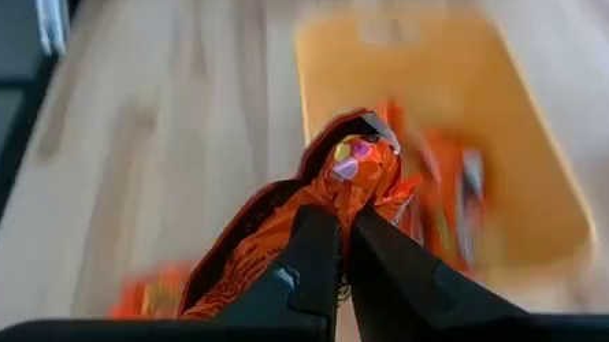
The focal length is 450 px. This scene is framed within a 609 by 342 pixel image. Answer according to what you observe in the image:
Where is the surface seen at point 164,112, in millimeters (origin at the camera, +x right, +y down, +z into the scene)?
(-113, -47, 362)

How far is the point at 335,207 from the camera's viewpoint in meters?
0.102

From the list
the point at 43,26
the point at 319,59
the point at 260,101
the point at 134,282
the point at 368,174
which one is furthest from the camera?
the point at 43,26

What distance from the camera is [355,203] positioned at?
103 mm

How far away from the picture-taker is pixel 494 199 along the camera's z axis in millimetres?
300

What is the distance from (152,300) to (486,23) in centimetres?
28.2

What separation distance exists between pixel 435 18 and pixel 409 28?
0.064 feet

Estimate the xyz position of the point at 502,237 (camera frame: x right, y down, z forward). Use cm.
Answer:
(12.9, 4.3, 28.9)

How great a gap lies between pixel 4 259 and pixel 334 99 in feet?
0.843

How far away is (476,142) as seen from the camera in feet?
1.040

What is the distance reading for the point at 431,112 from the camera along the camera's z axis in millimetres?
352

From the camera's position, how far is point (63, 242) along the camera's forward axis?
11.84 inches

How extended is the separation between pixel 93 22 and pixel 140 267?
0.266 m

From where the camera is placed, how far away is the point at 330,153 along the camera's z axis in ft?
0.366

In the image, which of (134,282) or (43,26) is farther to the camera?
(43,26)

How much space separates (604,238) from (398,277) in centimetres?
29.8

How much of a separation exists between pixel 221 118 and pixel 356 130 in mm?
259

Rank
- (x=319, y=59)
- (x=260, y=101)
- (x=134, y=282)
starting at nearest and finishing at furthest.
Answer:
(x=134, y=282) < (x=319, y=59) < (x=260, y=101)

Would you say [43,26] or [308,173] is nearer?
[308,173]

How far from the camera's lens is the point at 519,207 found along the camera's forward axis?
277mm

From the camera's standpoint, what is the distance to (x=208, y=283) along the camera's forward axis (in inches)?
4.61

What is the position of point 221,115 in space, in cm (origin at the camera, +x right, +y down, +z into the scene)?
(-6.7, -4.5, 36.1)

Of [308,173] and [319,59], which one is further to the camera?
[319,59]
